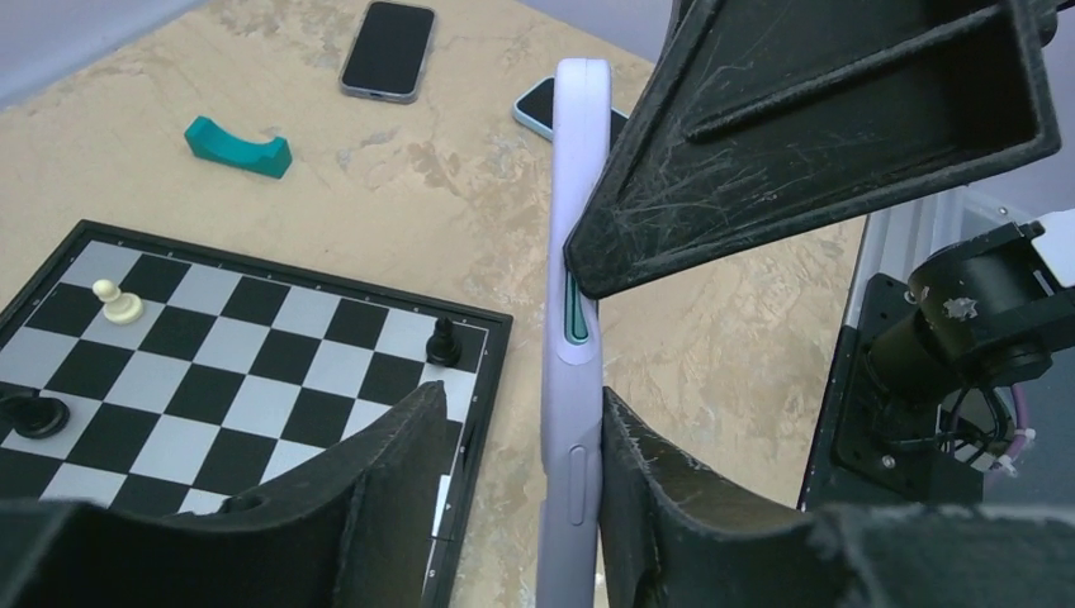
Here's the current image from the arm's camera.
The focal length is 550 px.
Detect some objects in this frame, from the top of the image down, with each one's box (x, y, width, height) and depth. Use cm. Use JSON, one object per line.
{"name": "black smartphone", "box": [340, 0, 95, 103], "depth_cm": 54.1}
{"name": "black smartphone", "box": [512, 76, 116, 72], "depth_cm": 54.0}
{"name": "teal plastic part", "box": [184, 117, 108, 62], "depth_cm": 44.4}
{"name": "black and white chessboard", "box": [0, 222, 511, 373], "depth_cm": 33.8}
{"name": "white chess pawn", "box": [93, 280, 50, 44], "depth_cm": 34.5}
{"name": "black chess piece", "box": [426, 318, 35, 49], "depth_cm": 36.4}
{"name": "black chess piece", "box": [0, 394, 70, 46], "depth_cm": 29.8}

